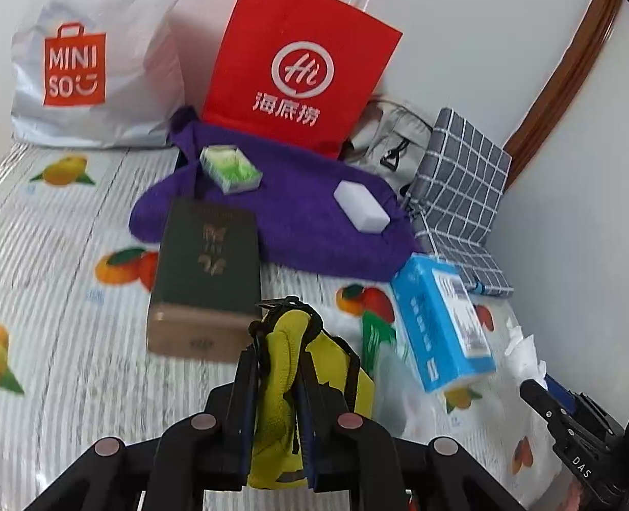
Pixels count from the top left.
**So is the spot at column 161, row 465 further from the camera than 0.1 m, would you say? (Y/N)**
N

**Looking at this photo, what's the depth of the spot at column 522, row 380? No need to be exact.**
around 21 cm

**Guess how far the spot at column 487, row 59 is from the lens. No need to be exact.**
around 51 cm

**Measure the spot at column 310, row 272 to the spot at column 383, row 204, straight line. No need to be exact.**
around 21 cm

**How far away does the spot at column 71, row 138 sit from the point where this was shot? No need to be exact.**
around 29 cm

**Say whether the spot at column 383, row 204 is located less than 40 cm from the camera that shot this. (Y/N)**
N

